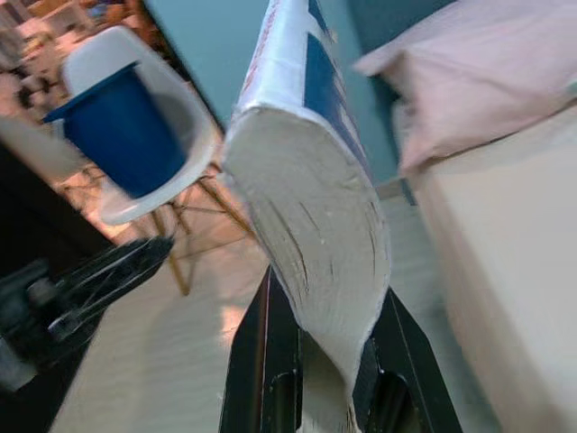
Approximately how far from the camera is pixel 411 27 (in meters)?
0.792

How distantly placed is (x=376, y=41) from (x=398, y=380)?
3.096 ft

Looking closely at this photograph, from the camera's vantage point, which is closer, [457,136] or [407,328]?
[407,328]

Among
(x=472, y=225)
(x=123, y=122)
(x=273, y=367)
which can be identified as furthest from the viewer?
(x=123, y=122)

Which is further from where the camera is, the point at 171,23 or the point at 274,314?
the point at 171,23

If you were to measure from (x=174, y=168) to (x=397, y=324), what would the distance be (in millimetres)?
1001

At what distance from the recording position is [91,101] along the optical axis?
85.9 cm

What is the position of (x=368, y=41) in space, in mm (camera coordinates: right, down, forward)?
(198, -418, 894)

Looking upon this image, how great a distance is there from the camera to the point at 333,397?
0.245ft

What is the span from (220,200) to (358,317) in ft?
4.219

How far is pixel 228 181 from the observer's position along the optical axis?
0.064 m

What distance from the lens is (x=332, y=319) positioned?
0.066 metres

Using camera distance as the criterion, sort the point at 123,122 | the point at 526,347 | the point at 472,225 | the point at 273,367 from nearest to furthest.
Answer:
the point at 273,367
the point at 526,347
the point at 472,225
the point at 123,122

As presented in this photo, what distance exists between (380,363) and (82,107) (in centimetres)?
97.4

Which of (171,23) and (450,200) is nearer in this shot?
(450,200)

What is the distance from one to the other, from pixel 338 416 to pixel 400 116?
816mm

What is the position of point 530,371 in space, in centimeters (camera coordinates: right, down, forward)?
(27.1, 17.7, 40.6)

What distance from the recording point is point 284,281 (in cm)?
6.5

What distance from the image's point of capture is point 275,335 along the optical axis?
6.8 centimetres

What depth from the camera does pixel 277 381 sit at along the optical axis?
0.063m

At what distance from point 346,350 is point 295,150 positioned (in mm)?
39

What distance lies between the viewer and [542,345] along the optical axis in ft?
1.353

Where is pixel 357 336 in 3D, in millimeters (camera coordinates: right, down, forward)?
(13, 23, 68)
